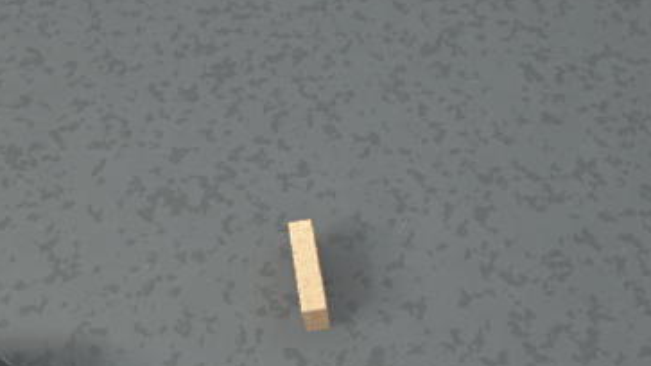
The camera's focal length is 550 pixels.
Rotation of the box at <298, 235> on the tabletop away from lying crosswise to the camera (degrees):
81
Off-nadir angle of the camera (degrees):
35
